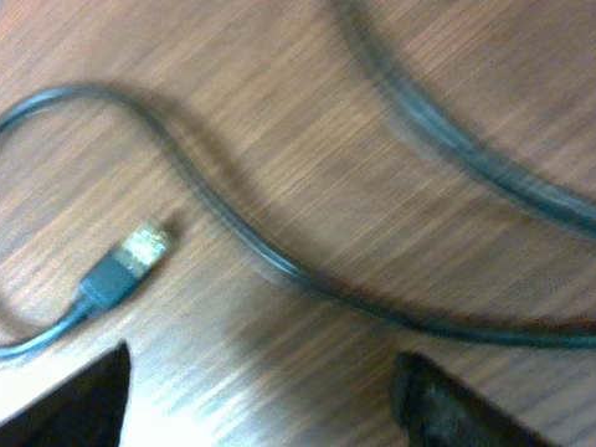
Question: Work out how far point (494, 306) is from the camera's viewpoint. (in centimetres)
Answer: It's 10.3 centimetres away.

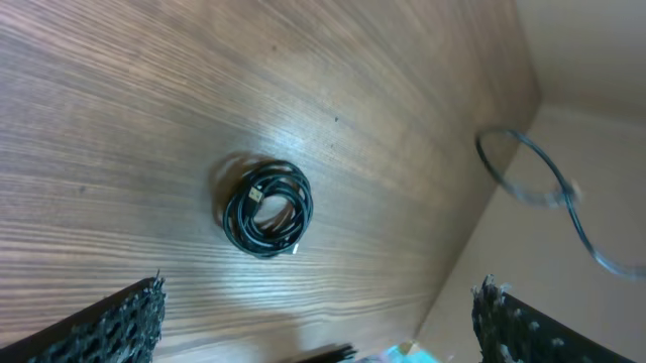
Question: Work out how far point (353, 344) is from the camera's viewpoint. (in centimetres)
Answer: It's 70.5 centimetres away.

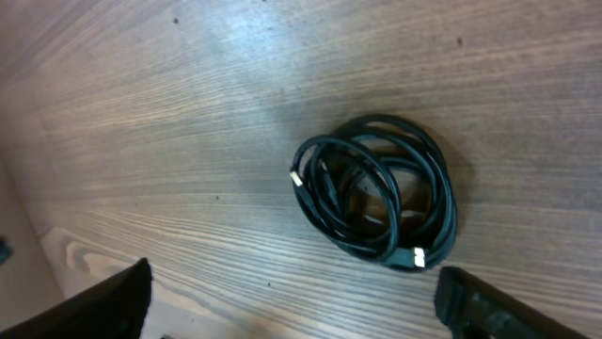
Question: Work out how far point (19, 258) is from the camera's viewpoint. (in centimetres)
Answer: It's 66.8 centimetres away.

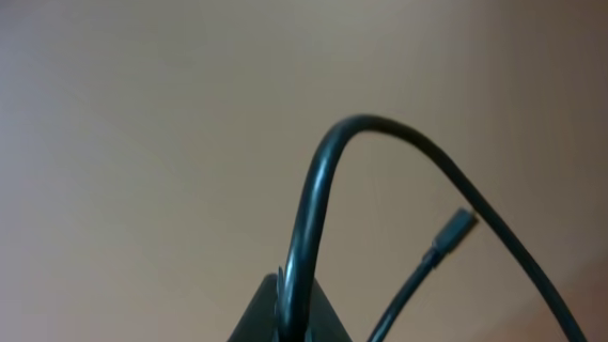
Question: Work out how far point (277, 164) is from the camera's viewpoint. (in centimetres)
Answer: It's 43.4 centimetres away.

